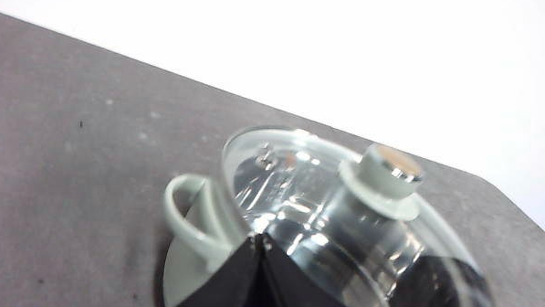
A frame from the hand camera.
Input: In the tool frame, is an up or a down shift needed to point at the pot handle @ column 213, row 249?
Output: down
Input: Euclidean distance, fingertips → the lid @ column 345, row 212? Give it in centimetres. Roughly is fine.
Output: around 24 cm
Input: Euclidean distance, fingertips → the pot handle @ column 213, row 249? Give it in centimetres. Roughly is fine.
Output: around 13 cm
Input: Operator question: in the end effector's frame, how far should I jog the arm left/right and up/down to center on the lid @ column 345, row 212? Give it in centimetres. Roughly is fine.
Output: 7 cm right, 9 cm down
